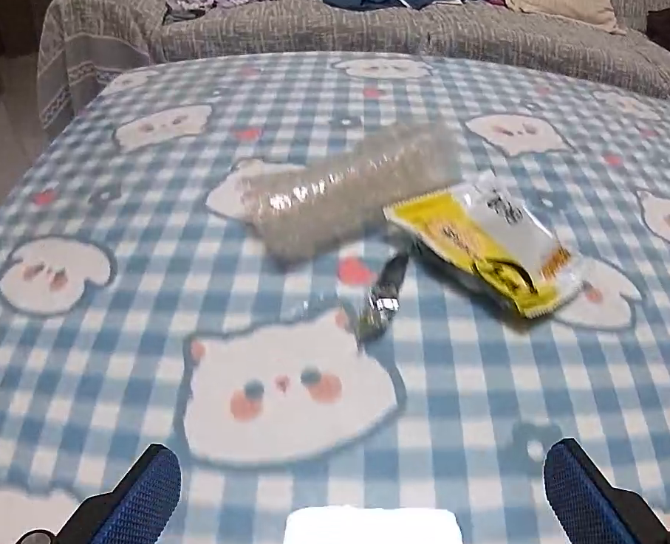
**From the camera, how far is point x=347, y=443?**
18.7 cm, roughly.

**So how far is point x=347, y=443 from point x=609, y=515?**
It comes to 13.2 cm.

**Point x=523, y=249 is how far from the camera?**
It's 25.3 cm away.

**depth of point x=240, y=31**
Looks like 89.2 cm.

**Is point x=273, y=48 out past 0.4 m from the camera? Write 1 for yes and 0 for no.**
1

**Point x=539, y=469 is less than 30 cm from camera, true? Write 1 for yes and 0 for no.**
1

